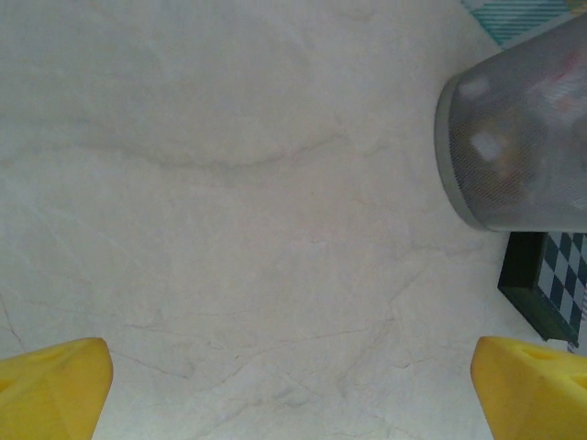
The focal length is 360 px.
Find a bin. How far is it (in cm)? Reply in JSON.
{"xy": [510, 130], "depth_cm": 34.9}
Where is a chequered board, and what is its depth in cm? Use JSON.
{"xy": [563, 269], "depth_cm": 52.0}
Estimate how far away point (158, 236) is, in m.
0.232
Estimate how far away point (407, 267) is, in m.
0.377
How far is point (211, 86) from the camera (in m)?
0.259
